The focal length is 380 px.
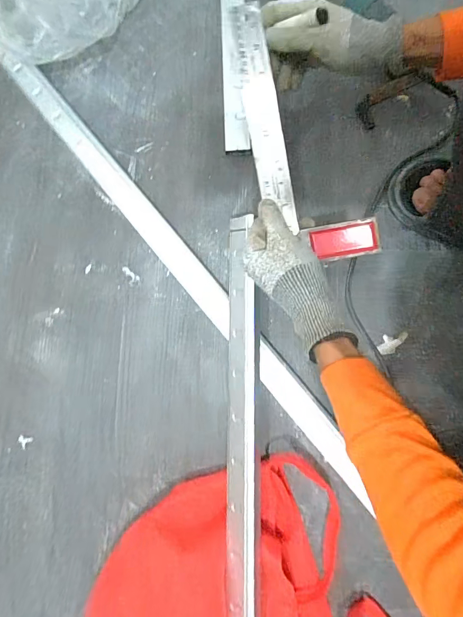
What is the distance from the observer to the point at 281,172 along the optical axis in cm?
41.2

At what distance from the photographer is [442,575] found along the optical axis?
26.6 cm

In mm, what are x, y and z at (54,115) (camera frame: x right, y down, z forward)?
(-262, -300, 562)

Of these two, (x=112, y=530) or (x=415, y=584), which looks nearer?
(x=415, y=584)

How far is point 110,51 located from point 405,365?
0.654 metres

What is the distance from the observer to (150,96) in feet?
1.821

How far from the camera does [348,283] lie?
53.5 centimetres

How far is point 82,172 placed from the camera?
56.6 centimetres

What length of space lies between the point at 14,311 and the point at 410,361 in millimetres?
559

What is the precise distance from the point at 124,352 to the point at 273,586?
0.340 m

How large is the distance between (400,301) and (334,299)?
0.096 meters

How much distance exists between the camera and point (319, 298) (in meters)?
0.365

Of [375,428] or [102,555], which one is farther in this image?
[102,555]

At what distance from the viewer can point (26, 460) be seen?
59.7cm

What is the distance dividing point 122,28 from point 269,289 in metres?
0.493

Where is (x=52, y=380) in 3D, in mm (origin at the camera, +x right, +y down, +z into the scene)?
(-238, 84, 589)

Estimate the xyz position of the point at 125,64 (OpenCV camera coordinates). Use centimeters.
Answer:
(-16.5, -39.2, 55.8)

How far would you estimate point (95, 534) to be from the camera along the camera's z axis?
22.99 inches

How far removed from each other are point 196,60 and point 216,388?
1.634 ft

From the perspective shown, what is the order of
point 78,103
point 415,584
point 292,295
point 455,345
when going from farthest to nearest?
1. point 78,103
2. point 455,345
3. point 292,295
4. point 415,584

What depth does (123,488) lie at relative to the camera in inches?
22.87

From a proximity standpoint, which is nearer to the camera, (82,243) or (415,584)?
(415,584)

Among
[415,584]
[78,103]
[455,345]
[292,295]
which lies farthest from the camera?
[78,103]
